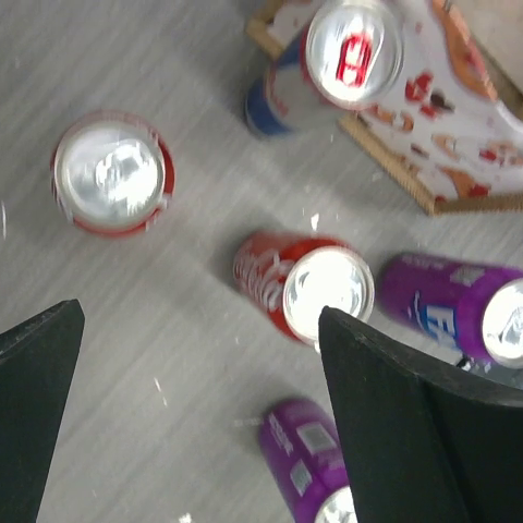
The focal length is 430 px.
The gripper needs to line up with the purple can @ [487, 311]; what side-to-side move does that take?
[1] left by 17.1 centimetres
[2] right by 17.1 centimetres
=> 2
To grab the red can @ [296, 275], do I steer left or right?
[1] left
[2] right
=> 2
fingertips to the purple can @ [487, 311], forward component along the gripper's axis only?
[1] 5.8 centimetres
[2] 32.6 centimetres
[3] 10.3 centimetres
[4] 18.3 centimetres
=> 1
